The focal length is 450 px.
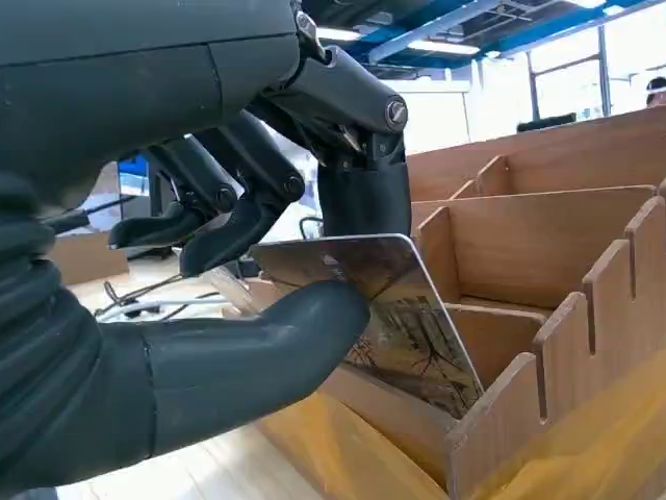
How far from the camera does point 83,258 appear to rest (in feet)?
3.867

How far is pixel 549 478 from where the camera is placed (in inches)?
4.54

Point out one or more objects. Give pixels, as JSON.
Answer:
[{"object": "card", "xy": [396, 313]}, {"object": "wooden box", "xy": [594, 313]}]

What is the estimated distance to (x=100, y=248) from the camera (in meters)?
1.201

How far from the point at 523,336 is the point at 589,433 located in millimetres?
33

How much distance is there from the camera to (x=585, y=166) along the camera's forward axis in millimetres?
217

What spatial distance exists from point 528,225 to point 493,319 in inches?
3.06

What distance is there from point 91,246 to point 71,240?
0.145ft

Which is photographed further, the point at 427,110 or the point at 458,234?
the point at 427,110

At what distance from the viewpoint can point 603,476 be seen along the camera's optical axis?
0.420ft

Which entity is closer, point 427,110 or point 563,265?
point 563,265

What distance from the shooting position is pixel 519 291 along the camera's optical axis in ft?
0.697

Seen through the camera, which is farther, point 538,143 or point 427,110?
point 427,110

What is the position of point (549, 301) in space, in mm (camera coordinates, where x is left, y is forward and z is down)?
(-103, 202, 24)

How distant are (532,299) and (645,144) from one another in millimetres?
88

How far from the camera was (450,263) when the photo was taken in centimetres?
23.2

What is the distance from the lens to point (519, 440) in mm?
108

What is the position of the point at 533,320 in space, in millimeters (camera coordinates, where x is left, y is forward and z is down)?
(-62, 133, 22)
